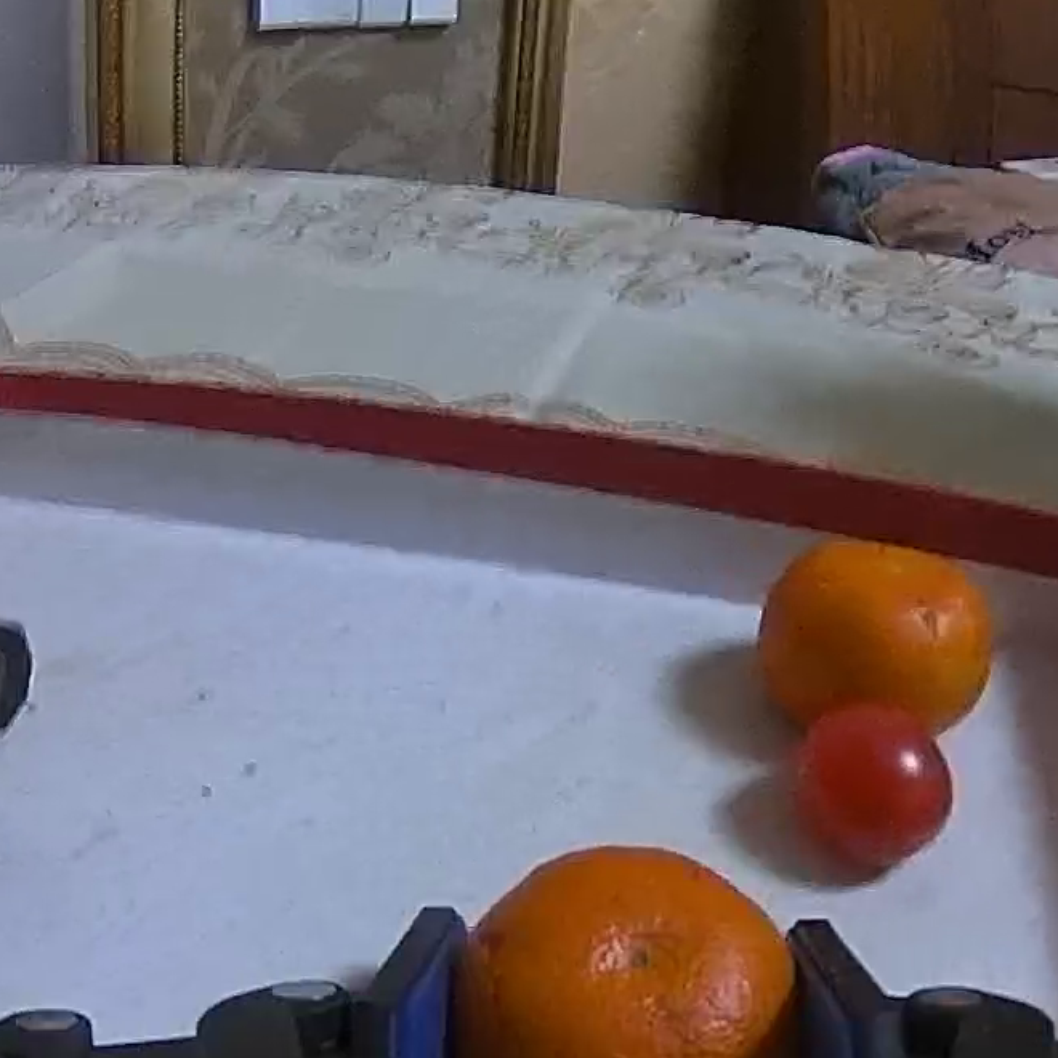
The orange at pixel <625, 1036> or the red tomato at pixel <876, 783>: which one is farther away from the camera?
red tomato
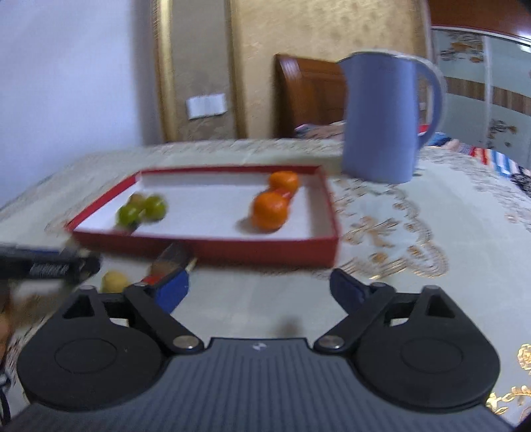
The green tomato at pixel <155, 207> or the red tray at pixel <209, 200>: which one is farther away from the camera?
red tray
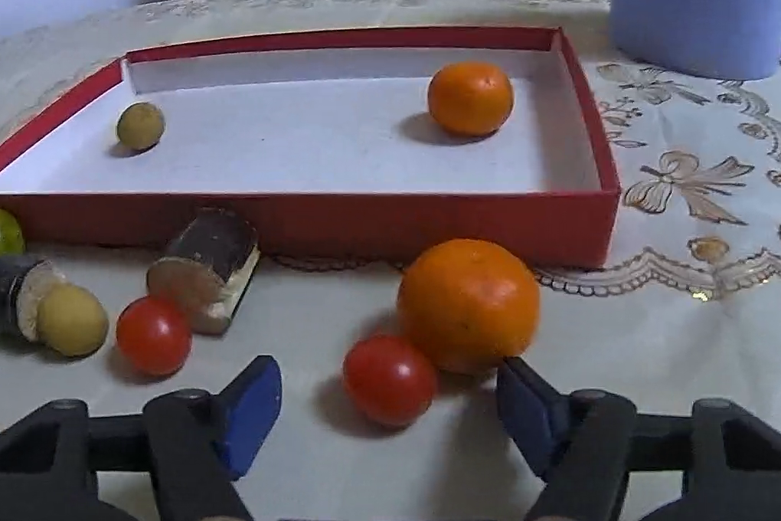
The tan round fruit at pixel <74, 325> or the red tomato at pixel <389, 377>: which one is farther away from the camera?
tan round fruit
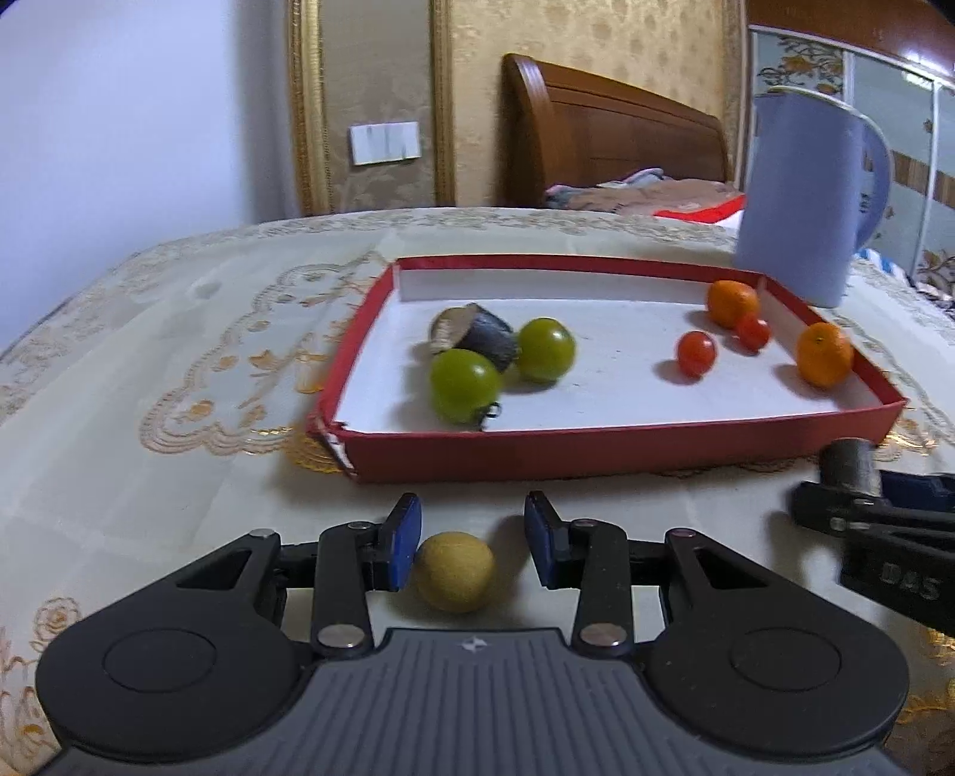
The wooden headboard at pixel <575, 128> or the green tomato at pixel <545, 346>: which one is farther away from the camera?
wooden headboard
